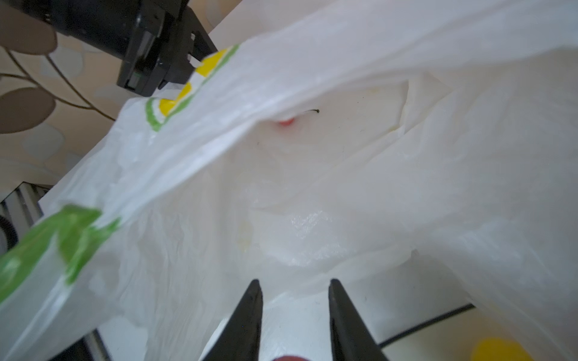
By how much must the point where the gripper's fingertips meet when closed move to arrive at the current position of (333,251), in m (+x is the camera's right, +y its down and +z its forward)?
(0.044, 0.029, 0.135)

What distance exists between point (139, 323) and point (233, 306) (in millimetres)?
123

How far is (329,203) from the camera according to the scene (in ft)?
0.825

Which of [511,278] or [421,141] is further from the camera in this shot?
[421,141]

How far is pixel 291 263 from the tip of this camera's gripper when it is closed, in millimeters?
146

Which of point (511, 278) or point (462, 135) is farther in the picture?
point (462, 135)

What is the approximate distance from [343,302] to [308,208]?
177mm

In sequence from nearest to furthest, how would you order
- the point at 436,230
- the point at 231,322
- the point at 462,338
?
1. the point at 231,322
2. the point at 462,338
3. the point at 436,230

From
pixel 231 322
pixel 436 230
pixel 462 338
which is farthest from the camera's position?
pixel 436 230

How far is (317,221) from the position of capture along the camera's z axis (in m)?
0.246

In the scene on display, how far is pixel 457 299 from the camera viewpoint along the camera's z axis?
0.612 ft

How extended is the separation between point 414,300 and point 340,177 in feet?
0.461

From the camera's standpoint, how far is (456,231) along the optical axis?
21.1 cm

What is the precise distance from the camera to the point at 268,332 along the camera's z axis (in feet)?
0.691

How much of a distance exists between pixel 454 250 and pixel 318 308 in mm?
148

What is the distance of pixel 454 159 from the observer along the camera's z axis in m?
0.241

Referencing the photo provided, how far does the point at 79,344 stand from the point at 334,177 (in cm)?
36.2

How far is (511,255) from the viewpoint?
192mm

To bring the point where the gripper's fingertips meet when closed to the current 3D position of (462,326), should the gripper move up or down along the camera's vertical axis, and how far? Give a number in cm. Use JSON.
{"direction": "down", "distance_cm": 7.1}

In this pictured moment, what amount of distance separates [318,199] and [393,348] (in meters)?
0.150

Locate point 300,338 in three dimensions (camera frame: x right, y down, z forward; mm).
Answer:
(5, 152, 203)

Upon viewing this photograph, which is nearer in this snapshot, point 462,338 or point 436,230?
point 462,338

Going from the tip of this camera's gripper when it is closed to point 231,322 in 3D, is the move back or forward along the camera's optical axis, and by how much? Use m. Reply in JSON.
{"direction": "back", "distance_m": 0.027}

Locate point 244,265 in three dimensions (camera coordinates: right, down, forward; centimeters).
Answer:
(-6.1, 10.1, 24.4)

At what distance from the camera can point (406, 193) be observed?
23.7cm

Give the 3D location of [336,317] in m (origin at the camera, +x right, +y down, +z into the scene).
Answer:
(0.015, 0.049, 0.075)

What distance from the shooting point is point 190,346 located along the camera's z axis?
22.2 centimetres
